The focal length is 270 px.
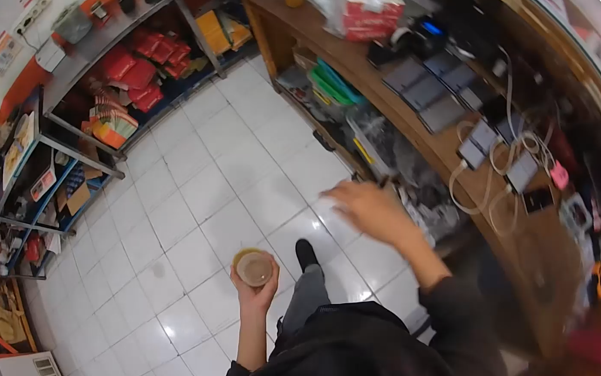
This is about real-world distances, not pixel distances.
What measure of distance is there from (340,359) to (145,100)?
1.984m

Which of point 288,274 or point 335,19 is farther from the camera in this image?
point 288,274

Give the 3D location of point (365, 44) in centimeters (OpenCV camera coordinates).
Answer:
(22.6, -49.5, 80.0)

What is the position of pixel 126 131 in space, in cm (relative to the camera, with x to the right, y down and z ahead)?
(-124.9, -43.5, 159.2)

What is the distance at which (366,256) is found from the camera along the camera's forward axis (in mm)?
1408

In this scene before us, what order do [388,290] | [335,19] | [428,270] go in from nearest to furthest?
[428,270] → [335,19] → [388,290]

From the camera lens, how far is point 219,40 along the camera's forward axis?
5.339 ft

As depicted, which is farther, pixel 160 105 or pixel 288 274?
pixel 160 105

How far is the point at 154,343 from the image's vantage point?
135.2 cm

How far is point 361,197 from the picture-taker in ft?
1.204

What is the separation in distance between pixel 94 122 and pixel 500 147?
2.351 m

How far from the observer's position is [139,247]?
156.5cm

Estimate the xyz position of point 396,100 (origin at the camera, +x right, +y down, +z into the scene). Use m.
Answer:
(0.287, -0.261, 0.721)

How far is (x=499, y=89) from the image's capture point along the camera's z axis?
0.719m

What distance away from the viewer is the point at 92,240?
164.4 centimetres

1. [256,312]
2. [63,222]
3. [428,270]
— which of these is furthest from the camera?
[63,222]

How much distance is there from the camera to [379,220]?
0.360 meters

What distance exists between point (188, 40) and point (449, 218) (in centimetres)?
215.5

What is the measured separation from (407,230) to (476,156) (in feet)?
1.612

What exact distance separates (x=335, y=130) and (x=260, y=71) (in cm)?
81.6

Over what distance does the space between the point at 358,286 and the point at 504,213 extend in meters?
0.918

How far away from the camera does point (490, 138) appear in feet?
2.179

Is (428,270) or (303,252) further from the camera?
(303,252)
